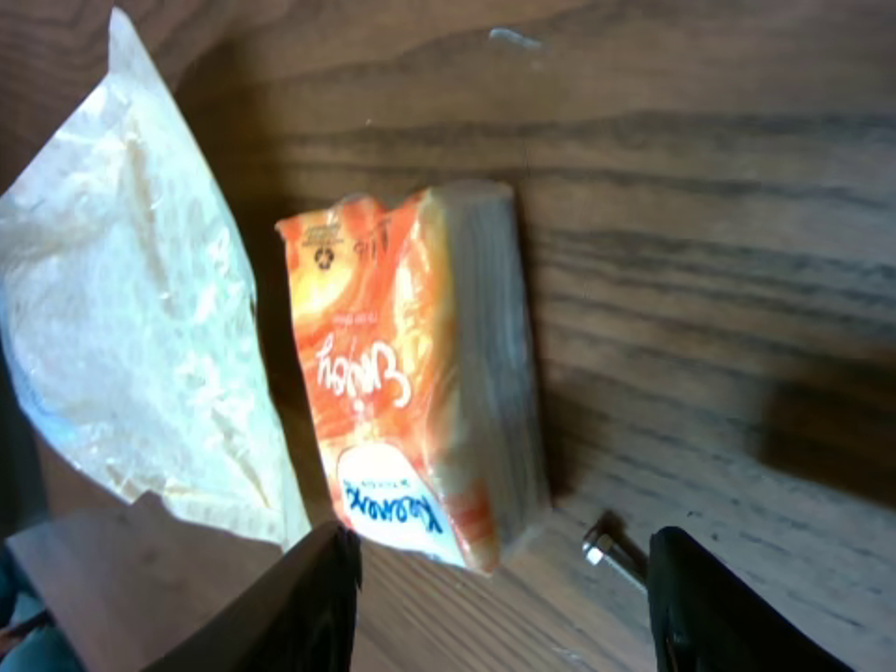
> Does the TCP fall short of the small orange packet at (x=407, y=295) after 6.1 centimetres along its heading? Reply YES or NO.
NO
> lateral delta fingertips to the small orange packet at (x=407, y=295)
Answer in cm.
left: 2.0
